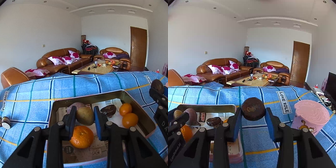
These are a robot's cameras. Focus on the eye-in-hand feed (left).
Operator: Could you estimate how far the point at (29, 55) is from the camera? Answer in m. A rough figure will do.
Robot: 1.80
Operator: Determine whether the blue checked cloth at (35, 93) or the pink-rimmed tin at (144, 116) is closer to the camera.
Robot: pink-rimmed tin
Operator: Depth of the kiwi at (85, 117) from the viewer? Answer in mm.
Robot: 97
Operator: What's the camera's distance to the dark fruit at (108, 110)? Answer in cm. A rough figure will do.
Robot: 17
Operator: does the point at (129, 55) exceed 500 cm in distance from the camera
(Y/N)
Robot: N.
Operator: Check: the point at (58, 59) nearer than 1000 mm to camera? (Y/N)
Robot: N.
